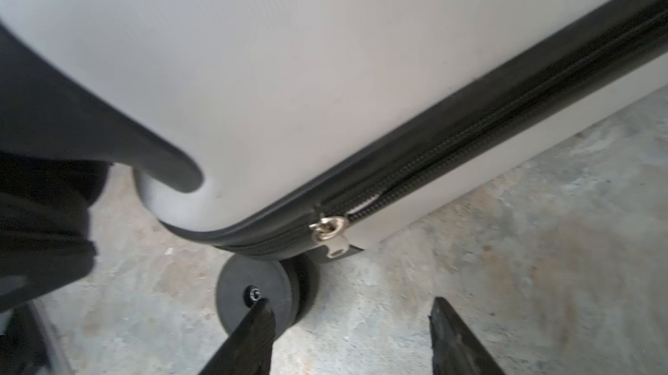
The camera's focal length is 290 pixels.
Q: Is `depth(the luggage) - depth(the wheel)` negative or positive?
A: negative
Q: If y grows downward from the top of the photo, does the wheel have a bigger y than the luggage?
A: yes
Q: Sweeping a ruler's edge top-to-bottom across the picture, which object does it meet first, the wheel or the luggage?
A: the luggage
